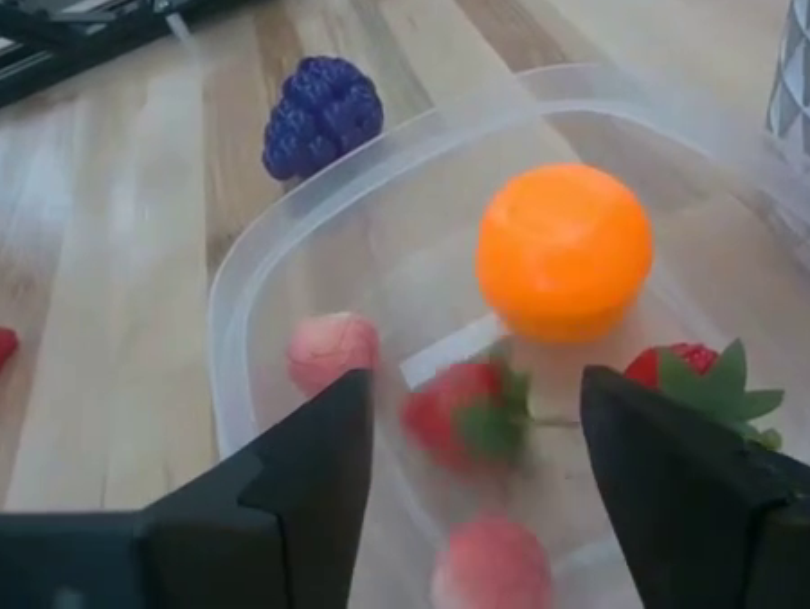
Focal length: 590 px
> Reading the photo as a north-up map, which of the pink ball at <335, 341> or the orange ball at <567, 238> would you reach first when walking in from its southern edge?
The pink ball
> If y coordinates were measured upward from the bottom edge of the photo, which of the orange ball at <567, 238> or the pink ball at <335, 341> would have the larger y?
The orange ball
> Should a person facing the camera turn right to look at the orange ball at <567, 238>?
No
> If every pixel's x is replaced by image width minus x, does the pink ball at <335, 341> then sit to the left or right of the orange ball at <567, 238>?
Right
